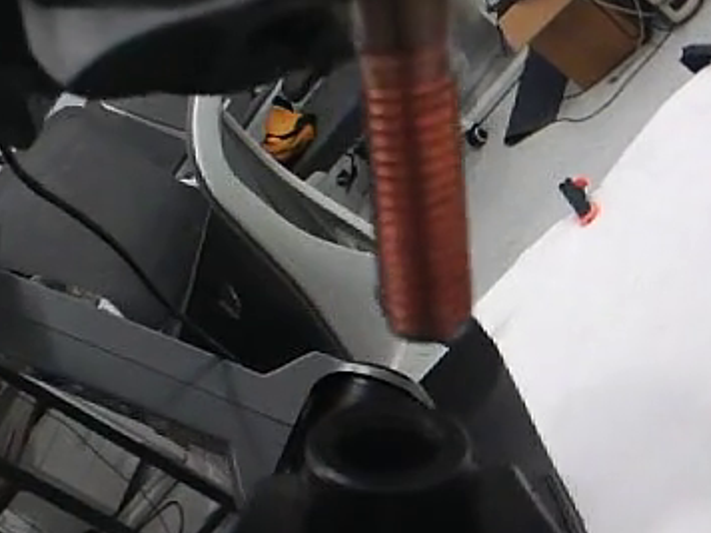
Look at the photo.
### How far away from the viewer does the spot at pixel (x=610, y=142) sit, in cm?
231.0 centimetres.

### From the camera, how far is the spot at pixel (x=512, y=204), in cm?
257.0 centimetres.

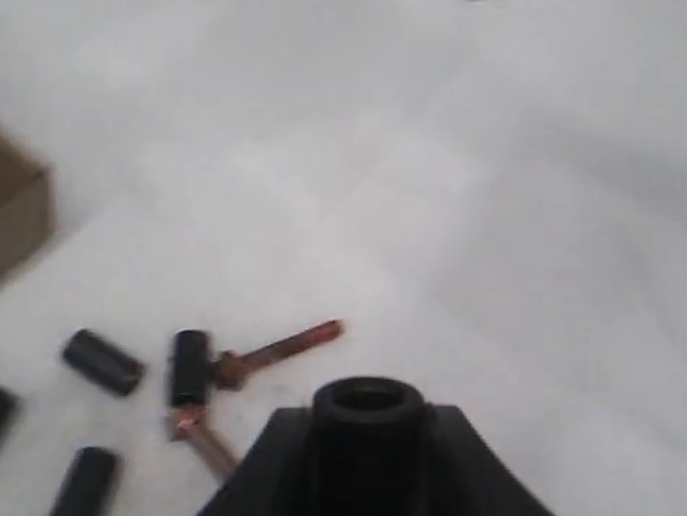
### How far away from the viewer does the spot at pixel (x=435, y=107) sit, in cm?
64.3 centimetres.

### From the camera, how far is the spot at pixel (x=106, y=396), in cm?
36.8 centimetres.

